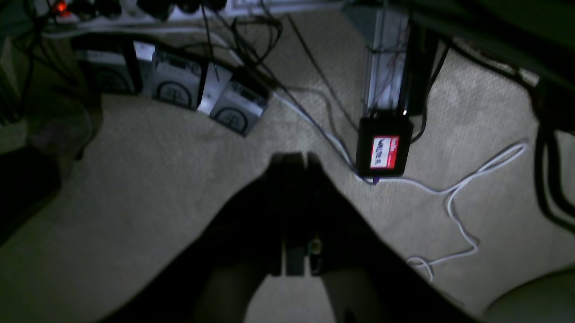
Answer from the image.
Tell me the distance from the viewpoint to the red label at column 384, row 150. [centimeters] 59.5 centimetres
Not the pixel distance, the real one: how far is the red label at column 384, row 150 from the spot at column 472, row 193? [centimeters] 34.9 centimetres
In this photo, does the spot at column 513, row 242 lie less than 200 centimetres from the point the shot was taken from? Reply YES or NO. YES
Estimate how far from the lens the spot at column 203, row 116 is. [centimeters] 63.1 centimetres
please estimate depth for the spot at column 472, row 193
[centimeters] 75.3 centimetres
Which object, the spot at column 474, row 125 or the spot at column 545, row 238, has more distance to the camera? The spot at column 545, row 238
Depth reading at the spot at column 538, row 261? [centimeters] 88.0 centimetres
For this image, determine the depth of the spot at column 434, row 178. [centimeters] 72.9 centimetres
